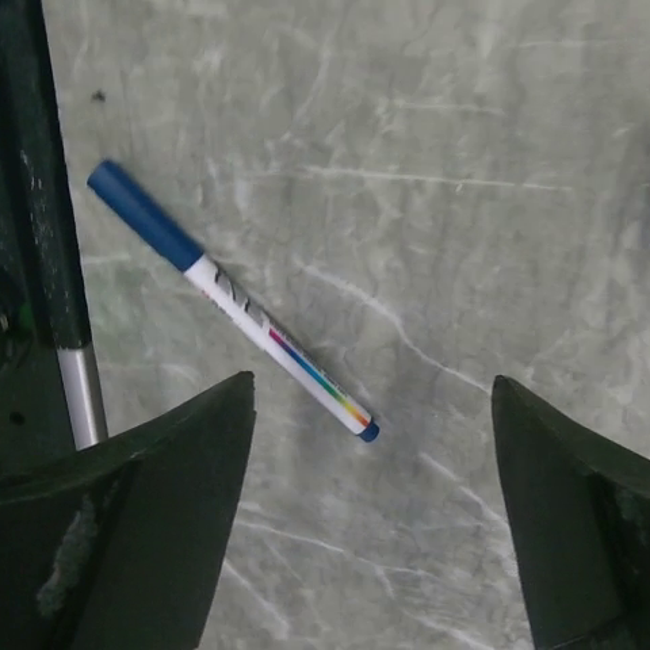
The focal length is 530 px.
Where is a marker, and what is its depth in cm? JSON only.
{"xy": [109, 182], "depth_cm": 17.2}
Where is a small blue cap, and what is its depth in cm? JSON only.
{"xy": [373, 429], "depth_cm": 22.8}
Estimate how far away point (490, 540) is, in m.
0.267
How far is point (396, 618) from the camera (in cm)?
30.2
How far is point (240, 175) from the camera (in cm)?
17.6
